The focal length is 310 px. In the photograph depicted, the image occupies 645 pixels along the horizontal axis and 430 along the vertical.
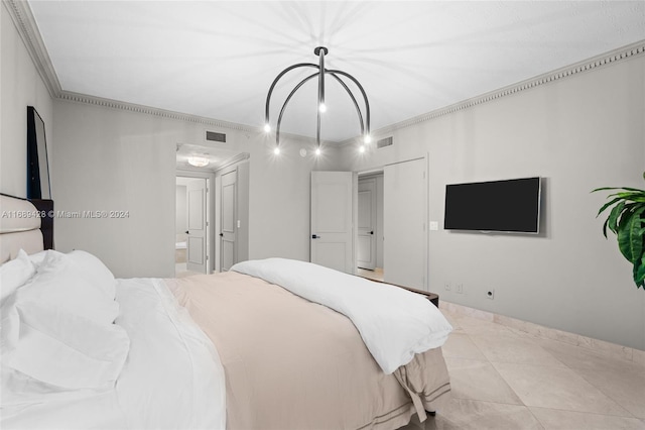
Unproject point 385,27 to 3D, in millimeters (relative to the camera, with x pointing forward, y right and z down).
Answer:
(2398, 480, -1424)

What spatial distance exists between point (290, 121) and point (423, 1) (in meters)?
2.77

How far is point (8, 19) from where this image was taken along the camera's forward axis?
2.12 metres

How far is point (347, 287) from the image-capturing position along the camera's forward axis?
1.98 meters

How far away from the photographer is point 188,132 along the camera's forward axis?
176 inches

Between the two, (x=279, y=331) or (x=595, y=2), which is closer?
(x=279, y=331)

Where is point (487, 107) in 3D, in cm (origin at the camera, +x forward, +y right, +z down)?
(370, 193, -126)

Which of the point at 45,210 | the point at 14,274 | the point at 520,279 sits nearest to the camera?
the point at 14,274

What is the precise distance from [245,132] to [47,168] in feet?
8.21

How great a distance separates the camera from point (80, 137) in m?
3.78

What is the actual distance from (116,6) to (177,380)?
246 cm

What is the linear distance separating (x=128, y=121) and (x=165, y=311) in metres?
3.34

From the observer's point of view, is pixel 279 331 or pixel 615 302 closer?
pixel 279 331

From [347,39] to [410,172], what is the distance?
2.43m

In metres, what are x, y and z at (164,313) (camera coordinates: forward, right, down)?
(1.65, -0.82, 0.51)

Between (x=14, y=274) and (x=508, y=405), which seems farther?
(x=508, y=405)

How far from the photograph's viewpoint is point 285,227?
17.4 ft

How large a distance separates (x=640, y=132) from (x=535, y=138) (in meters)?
0.79

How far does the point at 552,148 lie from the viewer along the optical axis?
315cm

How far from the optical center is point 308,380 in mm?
1323

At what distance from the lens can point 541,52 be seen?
2779 mm

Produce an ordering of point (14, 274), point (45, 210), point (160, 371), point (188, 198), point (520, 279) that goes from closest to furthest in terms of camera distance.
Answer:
point (160, 371) < point (14, 274) < point (45, 210) < point (520, 279) < point (188, 198)

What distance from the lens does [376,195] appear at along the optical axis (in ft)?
23.9
